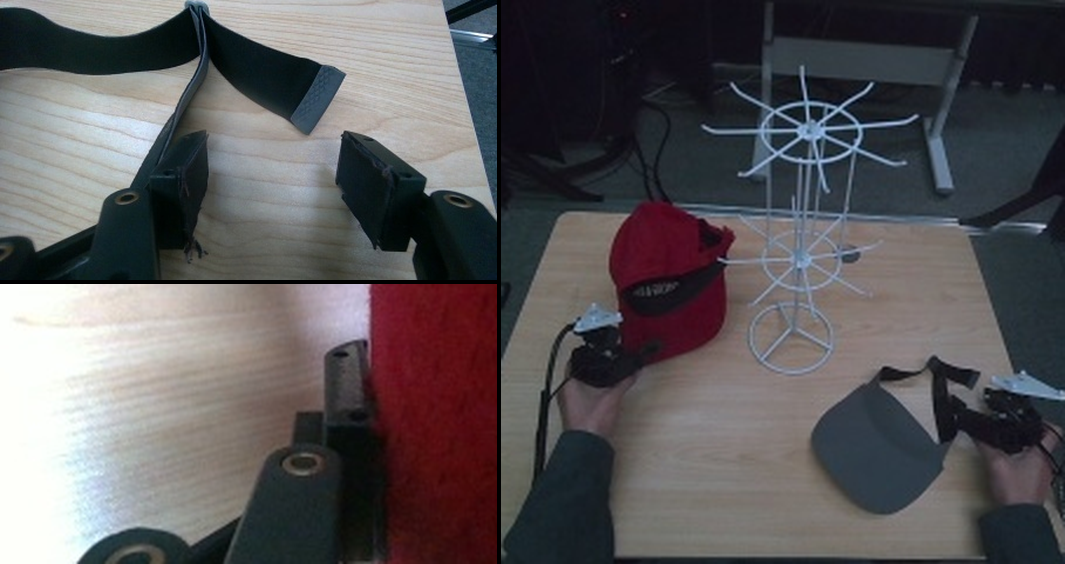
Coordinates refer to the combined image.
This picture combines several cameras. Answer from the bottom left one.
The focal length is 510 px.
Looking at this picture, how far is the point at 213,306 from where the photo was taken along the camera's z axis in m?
0.171

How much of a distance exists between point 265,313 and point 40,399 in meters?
0.072

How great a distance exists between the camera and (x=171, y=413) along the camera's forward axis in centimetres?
15.0

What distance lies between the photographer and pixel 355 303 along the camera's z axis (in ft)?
0.591

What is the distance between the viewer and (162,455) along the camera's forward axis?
0.144 m

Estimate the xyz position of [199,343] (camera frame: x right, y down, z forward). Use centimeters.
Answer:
(-1.5, -2.6, 16.3)

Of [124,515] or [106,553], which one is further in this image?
[124,515]

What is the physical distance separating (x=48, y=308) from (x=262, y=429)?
0.075 m

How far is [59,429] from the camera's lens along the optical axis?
0.144 m

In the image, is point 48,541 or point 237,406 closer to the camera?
point 48,541

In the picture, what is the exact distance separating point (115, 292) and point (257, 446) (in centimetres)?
7.0

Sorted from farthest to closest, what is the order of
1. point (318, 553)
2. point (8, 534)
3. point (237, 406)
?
point (237, 406), point (8, 534), point (318, 553)

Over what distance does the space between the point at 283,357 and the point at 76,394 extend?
0.202 ft

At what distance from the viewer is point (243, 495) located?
5.54 inches

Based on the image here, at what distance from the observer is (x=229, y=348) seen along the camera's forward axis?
0.164m

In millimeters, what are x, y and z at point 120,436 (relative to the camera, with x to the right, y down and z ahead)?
(-33, 3, 145)

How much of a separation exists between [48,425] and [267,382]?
0.061m

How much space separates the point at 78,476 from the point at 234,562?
0.289 feet

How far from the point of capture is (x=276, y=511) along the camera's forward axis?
0.223 ft

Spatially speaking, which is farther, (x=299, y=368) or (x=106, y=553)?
(x=299, y=368)

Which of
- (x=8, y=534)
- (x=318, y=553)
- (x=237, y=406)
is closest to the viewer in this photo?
(x=318, y=553)

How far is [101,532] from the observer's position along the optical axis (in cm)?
13.3

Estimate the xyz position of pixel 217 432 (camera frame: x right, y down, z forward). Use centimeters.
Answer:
(-0.8, 0.2, 14.9)
